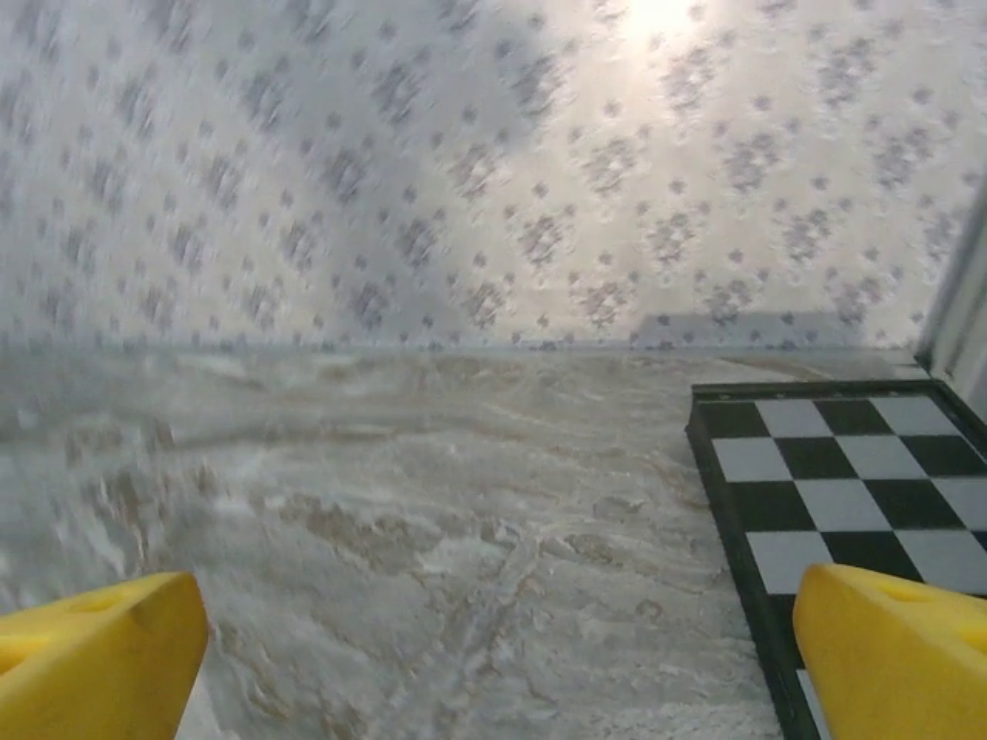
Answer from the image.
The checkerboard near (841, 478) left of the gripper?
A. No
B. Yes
A
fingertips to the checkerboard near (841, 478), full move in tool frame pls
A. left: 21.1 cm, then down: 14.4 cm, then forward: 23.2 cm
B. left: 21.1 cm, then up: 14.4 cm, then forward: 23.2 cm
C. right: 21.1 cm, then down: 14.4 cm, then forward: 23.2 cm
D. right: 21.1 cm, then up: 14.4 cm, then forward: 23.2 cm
C
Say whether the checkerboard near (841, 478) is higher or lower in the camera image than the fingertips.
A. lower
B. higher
B
